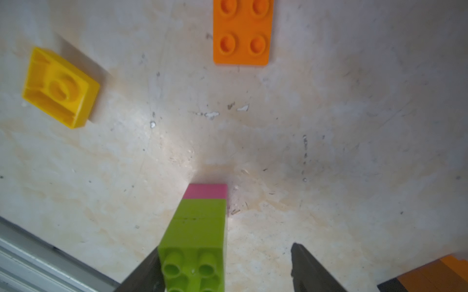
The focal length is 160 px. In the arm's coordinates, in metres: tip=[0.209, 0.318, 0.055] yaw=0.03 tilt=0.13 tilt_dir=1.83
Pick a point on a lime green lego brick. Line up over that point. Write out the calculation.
Lime green lego brick: at (194, 208)
Where the gripper would land: (233, 200)
Gap right in the picture ≈ -0.024 m
Gap up in the picture ≈ 0.016 m (as if seen from straight overhead; perspective puts the point's pixel below the landing spot)
Picture right, in the arm's axes = (cos(yaw), sin(yaw)) = (cos(0.03), sin(0.03)) = (1.000, 0.030)
Picture up, in the arm's axes = (-sin(yaw), cos(yaw)) = (-0.030, 1.000)
Move = gap right × picture right + gap up × picture up = -0.024 × (1.000, 0.030) + 0.016 × (-0.030, 1.000) = (-0.024, 0.015) m
Target = tip + move = (0.209, 0.318) + (-0.024, 0.015) = (0.185, 0.333) m
Length of the move = √((-0.024)² + 0.015²) = 0.028 m
Lined up already (within 0.02 m)? 0.028 ≥ 0.02, so no
